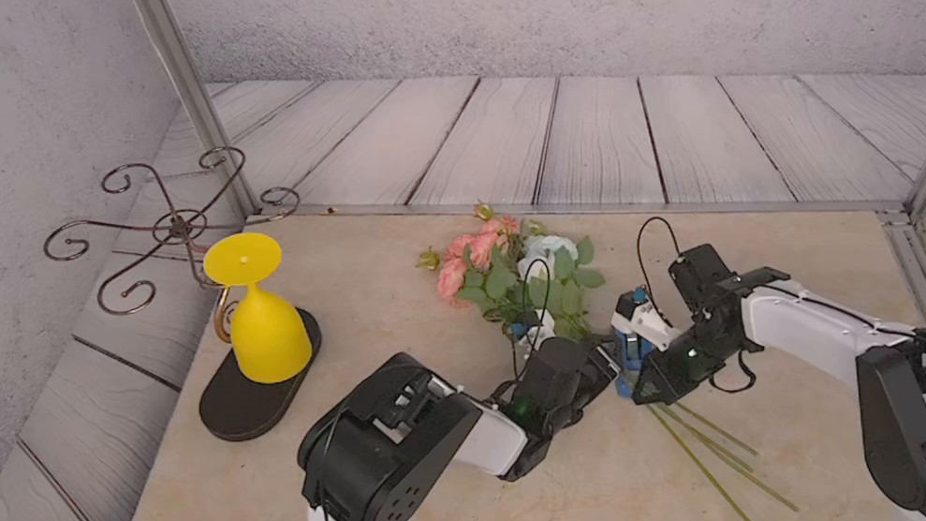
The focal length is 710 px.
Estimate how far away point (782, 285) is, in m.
0.72
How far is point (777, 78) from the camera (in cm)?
109.0
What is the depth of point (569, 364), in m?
0.79
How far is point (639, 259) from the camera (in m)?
0.91
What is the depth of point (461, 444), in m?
0.58
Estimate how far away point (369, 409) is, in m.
0.57
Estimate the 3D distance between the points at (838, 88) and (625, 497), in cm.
69.9
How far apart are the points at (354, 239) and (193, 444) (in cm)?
41.3
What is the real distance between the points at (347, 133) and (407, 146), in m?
0.10
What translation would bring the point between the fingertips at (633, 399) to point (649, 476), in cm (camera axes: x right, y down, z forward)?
1.9, 9.9, -1.3
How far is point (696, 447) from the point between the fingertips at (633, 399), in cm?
10.3
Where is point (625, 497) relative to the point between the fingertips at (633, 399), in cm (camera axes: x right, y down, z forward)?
-1.4, 11.8, -3.8
